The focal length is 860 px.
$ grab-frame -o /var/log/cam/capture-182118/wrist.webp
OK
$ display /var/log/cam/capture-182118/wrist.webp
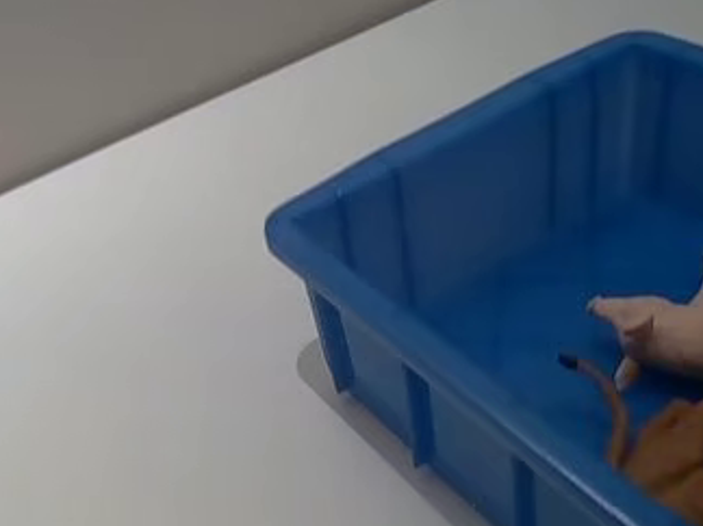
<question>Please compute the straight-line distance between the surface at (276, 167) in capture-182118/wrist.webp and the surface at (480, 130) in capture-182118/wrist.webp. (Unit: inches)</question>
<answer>5.7 in</answer>
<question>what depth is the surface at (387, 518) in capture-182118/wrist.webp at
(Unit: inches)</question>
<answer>10.4 in</answer>
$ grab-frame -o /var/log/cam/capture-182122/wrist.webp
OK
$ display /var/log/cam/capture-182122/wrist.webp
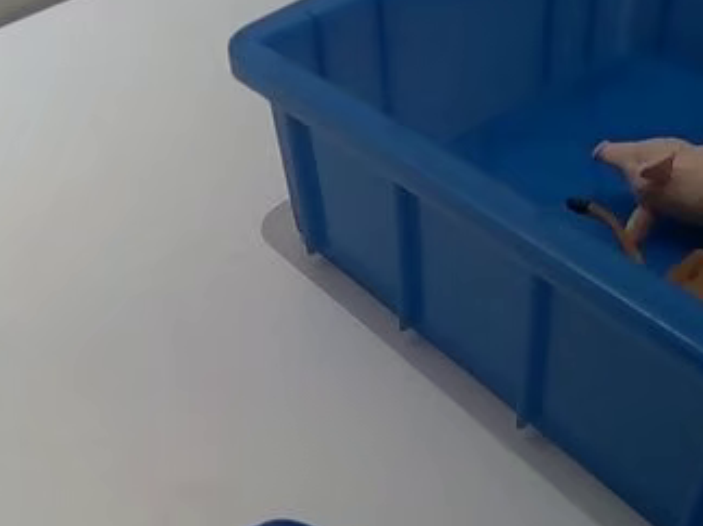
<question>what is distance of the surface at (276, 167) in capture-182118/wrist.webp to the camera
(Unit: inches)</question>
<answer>17.0 in</answer>
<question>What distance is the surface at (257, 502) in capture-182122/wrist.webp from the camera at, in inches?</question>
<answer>8.1 in</answer>
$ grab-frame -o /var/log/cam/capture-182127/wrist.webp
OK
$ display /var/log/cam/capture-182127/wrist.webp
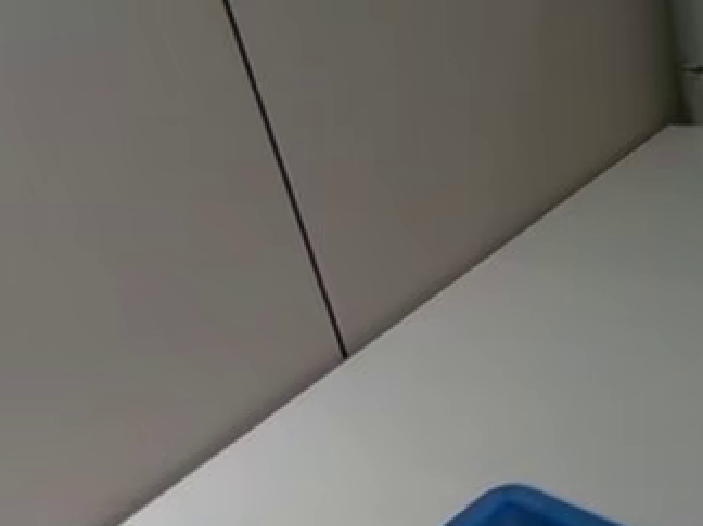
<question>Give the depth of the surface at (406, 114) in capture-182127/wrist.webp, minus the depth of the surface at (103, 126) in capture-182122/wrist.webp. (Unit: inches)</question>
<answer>11.8 in</answer>
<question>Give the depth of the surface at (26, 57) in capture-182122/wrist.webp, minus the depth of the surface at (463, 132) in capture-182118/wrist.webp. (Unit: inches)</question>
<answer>2.9 in</answer>
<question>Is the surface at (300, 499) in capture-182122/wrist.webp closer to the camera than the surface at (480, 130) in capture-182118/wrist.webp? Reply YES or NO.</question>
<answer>YES</answer>
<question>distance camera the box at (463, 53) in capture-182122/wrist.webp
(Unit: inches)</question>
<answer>11.5 in</answer>
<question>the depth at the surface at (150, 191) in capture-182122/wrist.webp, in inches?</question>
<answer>11.8 in</answer>
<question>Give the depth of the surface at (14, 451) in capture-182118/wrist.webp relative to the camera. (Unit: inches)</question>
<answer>11.8 in</answer>
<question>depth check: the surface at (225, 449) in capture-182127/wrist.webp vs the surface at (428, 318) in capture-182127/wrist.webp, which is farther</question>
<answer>The surface at (428, 318) in capture-182127/wrist.webp</answer>
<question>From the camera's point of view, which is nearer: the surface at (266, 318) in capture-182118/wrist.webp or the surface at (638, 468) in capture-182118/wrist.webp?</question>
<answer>The surface at (638, 468) in capture-182118/wrist.webp</answer>
